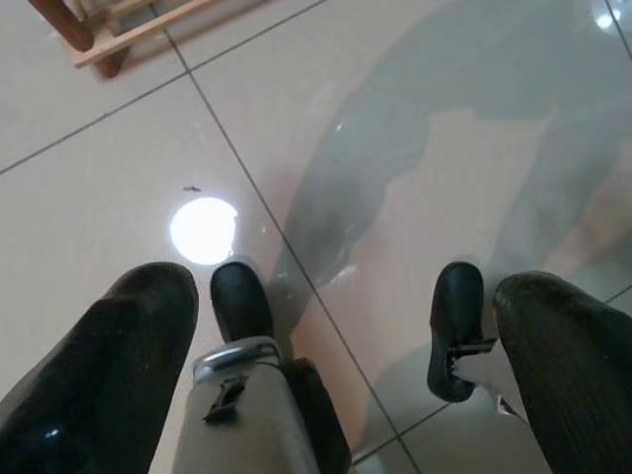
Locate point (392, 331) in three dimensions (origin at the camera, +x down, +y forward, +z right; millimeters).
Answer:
(129, 657, 104)

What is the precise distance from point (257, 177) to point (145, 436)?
1.850 feet

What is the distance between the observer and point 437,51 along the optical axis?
0.635m

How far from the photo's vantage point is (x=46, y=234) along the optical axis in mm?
602

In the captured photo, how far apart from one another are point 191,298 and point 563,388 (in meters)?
0.071

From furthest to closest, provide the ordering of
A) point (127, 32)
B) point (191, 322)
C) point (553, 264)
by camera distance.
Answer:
1. point (553, 264)
2. point (127, 32)
3. point (191, 322)

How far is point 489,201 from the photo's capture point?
663 millimetres

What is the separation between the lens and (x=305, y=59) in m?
0.617

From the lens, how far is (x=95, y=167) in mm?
602

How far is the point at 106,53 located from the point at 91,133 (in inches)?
4.18

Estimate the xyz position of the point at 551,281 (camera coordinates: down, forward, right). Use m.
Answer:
(0.009, 0.092, 0.045)

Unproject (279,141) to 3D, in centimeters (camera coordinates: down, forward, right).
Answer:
(-12.4, 62.5, -4.8)

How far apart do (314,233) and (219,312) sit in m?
0.160

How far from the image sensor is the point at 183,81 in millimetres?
603

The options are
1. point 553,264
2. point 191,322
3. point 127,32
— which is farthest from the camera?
point 553,264

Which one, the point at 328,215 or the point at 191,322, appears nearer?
the point at 191,322

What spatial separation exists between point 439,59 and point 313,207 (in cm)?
25.7

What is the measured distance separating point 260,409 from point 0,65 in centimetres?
57.5

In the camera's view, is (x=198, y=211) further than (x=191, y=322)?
Yes

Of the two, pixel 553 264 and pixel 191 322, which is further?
pixel 553 264

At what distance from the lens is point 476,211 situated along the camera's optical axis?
2.172 ft

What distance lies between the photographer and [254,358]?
0.306 m

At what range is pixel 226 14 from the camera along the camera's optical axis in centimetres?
59.9
